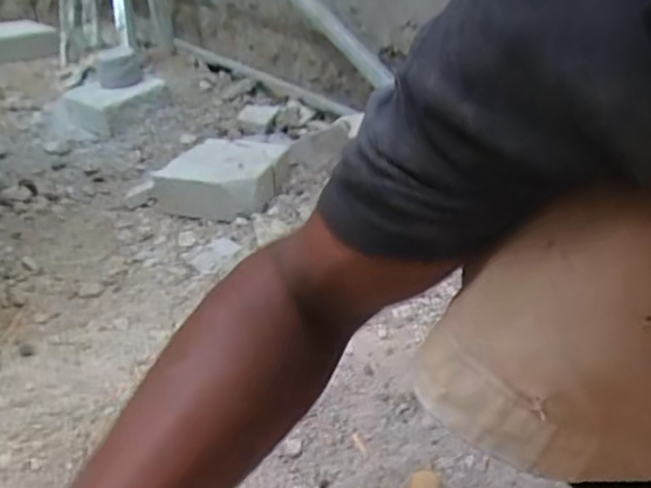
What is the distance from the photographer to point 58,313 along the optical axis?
75.6 centimetres

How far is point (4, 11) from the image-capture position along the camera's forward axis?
1820 mm

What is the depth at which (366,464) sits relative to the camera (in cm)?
57.6

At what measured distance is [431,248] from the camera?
0.223m

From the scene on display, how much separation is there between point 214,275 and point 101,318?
0.157m

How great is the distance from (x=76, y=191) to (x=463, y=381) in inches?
38.15

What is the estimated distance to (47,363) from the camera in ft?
2.234

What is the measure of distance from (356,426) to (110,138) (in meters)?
0.911

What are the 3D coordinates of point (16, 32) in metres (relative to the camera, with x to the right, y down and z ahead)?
(-0.769, -0.527, 1.462)

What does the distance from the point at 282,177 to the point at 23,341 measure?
48.9cm

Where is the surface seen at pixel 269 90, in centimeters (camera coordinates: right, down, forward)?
(-14.1, -39.2, 144.8)

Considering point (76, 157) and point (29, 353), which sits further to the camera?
point (76, 157)

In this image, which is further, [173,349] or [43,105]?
[43,105]

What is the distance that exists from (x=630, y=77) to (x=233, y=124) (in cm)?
121.0

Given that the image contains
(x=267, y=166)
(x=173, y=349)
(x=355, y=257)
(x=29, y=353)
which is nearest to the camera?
(x=355, y=257)

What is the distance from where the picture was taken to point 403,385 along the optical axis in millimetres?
665

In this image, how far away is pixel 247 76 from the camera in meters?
1.473

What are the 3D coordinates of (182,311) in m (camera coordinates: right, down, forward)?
(-0.192, 0.091, 0.775)

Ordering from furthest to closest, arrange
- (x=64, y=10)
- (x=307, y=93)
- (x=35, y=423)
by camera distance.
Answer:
(x=64, y=10)
(x=307, y=93)
(x=35, y=423)

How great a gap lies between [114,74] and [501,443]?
1.367 m

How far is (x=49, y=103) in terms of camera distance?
53.68 inches

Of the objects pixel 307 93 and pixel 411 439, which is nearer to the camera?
pixel 411 439

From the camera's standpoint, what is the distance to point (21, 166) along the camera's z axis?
1087 millimetres
